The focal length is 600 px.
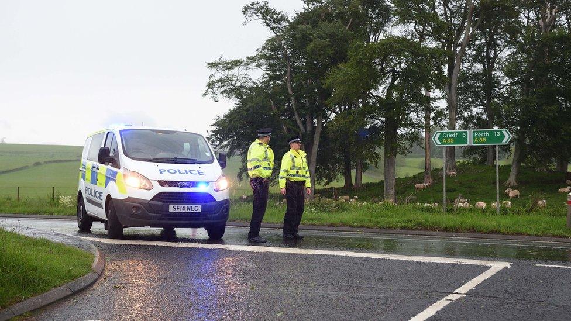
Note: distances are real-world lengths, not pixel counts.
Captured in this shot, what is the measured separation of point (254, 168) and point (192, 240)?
176 centimetres

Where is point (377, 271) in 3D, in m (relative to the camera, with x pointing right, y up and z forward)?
(1.16, -1.41, 7.64)

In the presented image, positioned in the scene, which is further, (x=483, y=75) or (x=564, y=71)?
(x=483, y=75)

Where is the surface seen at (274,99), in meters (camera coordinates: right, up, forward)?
(-0.92, 4.95, 48.44)

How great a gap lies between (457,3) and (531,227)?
126ft

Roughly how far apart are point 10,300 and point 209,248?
14.1 ft

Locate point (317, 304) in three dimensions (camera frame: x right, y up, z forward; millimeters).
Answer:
(319, -1415, 5906)

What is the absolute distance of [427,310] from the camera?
18.5ft

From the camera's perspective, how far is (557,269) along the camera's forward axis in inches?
310

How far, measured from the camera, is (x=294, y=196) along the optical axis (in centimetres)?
1085

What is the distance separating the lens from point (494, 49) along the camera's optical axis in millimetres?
51844

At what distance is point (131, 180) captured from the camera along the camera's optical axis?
10.1 meters

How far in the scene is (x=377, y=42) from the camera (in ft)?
130

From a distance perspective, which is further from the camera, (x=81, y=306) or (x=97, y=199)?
(x=97, y=199)

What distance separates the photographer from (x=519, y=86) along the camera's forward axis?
1777 inches

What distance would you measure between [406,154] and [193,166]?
32891 millimetres

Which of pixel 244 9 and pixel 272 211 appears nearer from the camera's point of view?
pixel 272 211

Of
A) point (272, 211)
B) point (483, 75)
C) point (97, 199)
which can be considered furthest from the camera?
point (483, 75)

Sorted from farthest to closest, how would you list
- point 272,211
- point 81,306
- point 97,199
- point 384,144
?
point 384,144 > point 272,211 > point 97,199 > point 81,306

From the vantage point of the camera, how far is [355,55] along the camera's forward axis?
40.1 meters

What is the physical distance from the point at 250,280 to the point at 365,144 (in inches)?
1391

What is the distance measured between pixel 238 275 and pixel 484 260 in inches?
144

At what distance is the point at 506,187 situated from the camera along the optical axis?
43938mm
